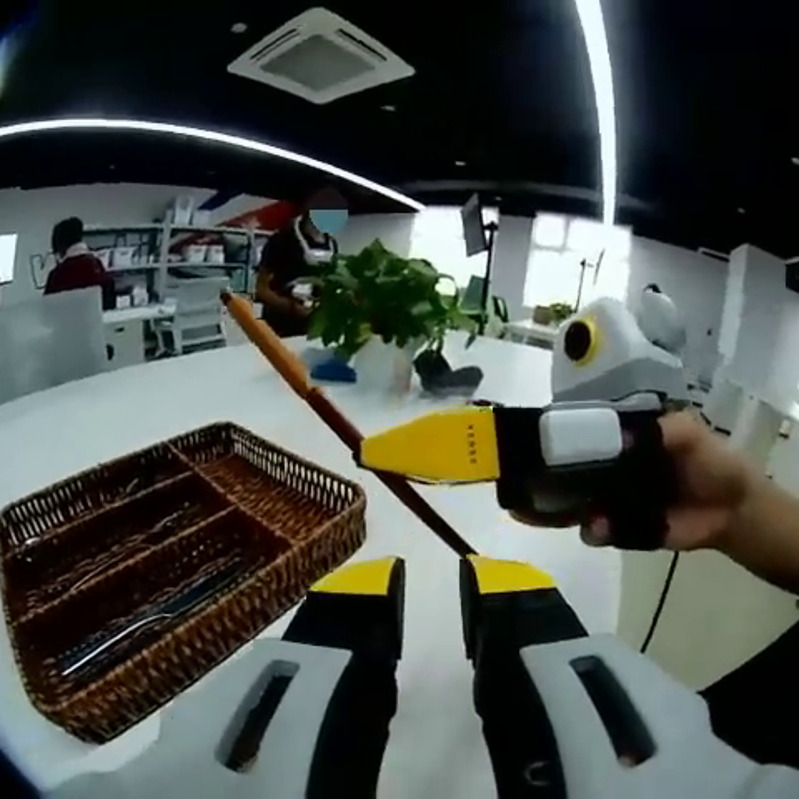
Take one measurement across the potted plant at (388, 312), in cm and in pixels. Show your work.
True span ~ 24.8 cm
Endpoints: (345, 357), (432, 267)
Apparent span = sqrt((432 - 345)**2 + (357 - 267)**2) = 125 px
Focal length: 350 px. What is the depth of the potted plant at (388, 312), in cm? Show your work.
Depth = focal length * true span / apparent span = 350 * 24.8 / 125 = 69.4 cm
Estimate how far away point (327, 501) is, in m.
0.344
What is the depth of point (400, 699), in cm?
17.1
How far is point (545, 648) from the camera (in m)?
0.061
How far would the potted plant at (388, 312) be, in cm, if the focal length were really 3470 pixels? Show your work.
Depth = focal length * true span / apparent span = 3470 * 24.8 / 125 = 688.4 cm
